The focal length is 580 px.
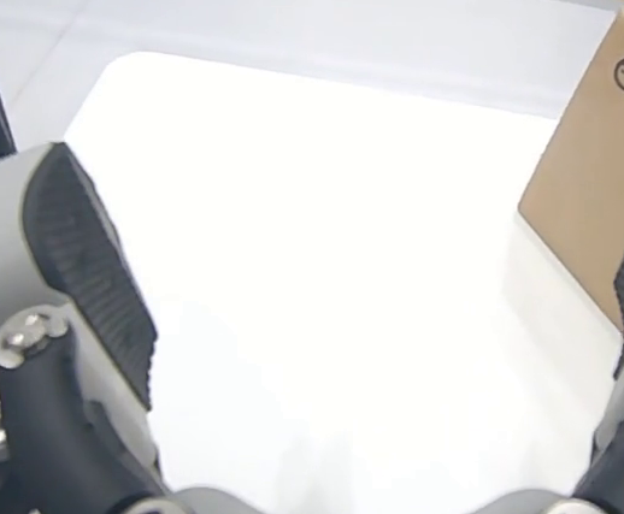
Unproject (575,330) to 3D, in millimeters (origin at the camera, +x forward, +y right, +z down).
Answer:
(355, 163, 46)

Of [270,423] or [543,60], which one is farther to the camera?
[543,60]

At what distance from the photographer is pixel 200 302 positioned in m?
0.339

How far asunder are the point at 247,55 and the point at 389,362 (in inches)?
55.63

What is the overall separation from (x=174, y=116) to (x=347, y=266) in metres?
0.175

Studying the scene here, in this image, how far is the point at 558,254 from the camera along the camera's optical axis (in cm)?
38.4

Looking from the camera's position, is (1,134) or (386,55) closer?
(1,134)

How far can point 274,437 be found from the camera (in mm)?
302

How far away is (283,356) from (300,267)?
0.059 metres

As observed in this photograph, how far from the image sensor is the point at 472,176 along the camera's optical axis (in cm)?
42.3

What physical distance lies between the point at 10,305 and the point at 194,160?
0.326 metres

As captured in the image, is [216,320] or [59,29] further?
[59,29]

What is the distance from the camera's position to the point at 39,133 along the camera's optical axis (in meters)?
1.306

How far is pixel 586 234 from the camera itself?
356 mm

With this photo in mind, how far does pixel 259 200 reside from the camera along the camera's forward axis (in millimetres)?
388

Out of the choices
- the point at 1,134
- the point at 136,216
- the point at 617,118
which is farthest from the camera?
the point at 1,134

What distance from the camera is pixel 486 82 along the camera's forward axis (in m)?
1.659

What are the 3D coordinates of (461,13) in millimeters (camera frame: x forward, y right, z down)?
(1886, 524, -849)

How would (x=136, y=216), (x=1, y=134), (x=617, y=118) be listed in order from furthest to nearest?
(x=1, y=134), (x=136, y=216), (x=617, y=118)

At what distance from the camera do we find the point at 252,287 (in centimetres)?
34.9

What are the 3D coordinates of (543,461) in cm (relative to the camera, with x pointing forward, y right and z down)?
(30.7, 12.0, 10.6)

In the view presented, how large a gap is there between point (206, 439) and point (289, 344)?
0.064 meters

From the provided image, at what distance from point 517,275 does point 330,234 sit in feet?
0.411
